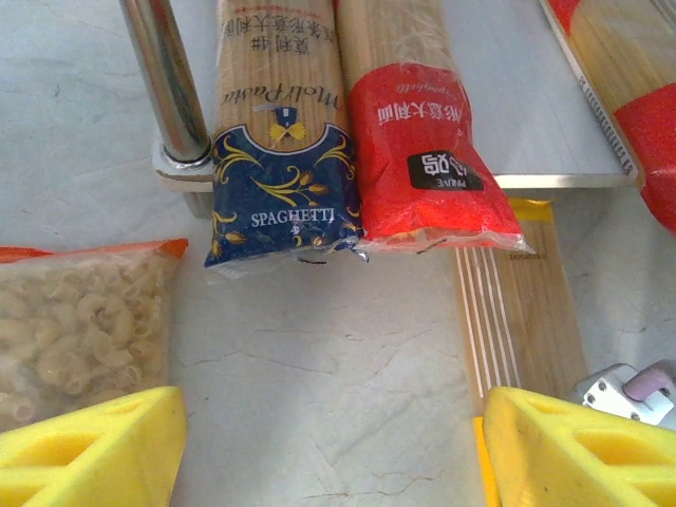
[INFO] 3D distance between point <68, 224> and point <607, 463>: 310 millimeters.
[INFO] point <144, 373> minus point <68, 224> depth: -65 millimeters.
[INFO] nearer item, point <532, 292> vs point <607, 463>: Point <607, 463>.
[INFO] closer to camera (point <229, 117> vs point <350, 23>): Point <229, 117>.
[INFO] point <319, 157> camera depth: 210 millimeters.
